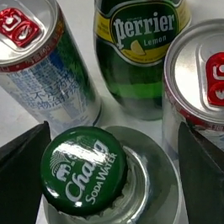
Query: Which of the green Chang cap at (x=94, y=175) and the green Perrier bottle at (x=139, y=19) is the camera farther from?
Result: green Perrier bottle
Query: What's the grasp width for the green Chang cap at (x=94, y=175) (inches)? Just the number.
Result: 1.0
